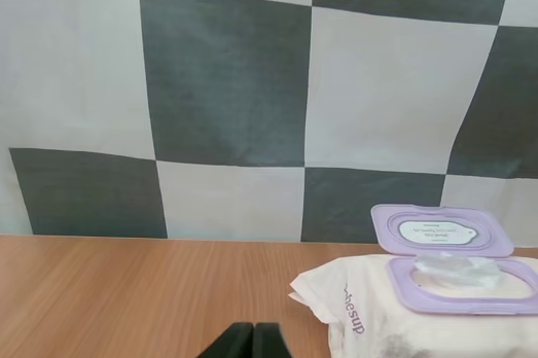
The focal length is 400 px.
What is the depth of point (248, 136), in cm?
40.4
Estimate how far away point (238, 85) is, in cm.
37.7
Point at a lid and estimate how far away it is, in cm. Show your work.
Position in the image: (408, 230)
Opposite edges: (375, 229), (504, 232)
Size in the image = √((504 - 375)² + (232 - 229)²) = 129 px
Actual size ≈ 11.2 cm
Depth = focal length × actual size / size in the image = 400 × 11.2 / 129 = 34.7 cm
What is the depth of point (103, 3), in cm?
33.7
